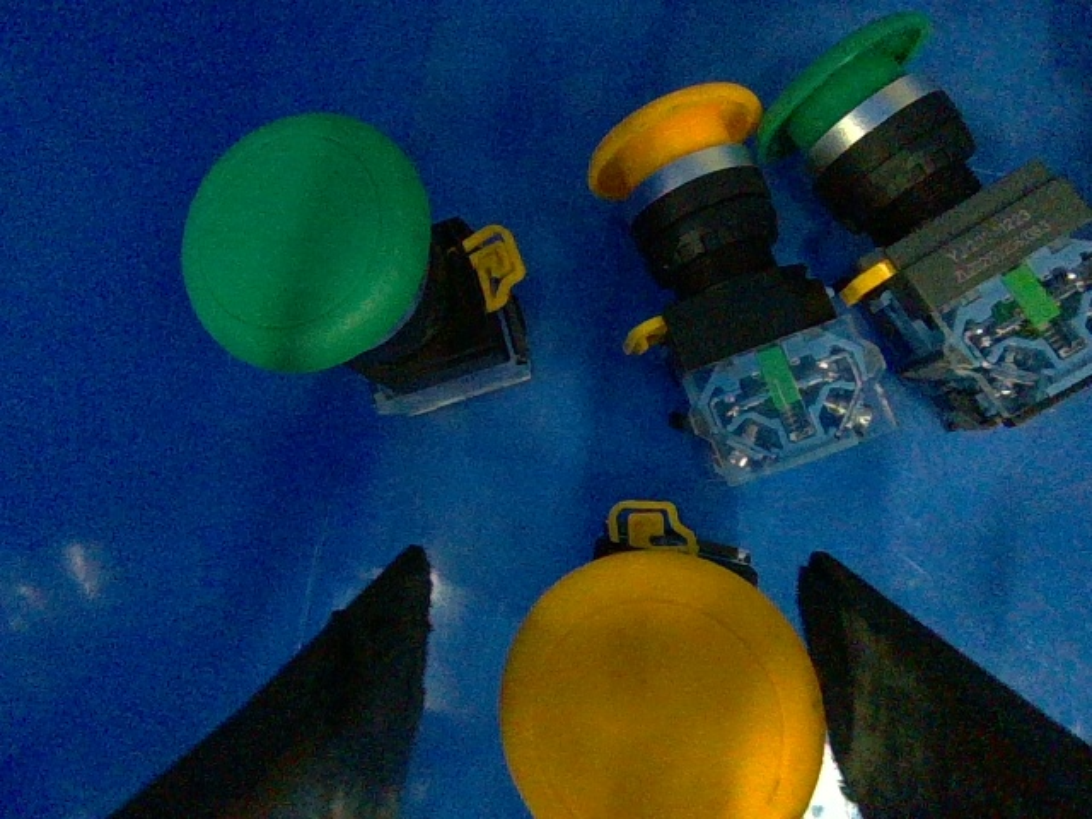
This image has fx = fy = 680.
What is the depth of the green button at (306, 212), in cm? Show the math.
Actual size ≈ 3.7 cm
Endpoints: (306, 115), (306, 371)
Apparent size = 371 − 115 = 256 px
Distance = focal length × actual size ÷ apparent size = 680 × 3.7 ÷ 256 = 9.8 cm
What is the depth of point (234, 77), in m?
0.188
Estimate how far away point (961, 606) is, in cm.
14.1
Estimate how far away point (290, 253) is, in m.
0.095
